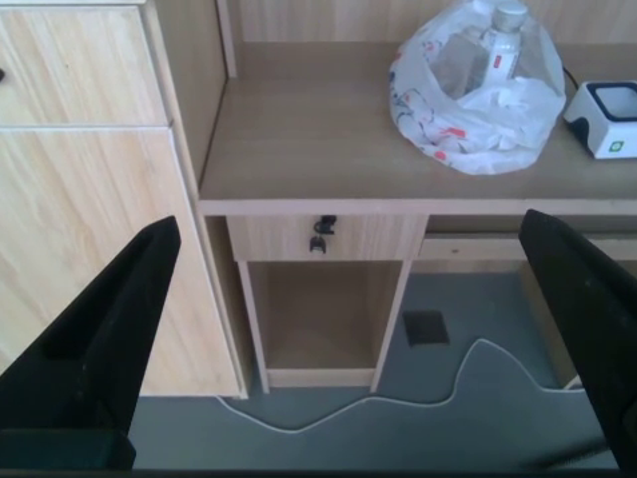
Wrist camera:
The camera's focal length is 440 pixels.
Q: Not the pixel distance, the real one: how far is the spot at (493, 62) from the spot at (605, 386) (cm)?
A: 49.7 cm
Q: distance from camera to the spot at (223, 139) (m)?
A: 0.585 m
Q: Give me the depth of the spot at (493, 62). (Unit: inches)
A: 20.0 in
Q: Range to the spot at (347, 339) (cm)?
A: 94.6 cm
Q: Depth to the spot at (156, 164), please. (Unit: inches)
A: 18.5 in
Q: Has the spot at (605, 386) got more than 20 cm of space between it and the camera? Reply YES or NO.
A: NO
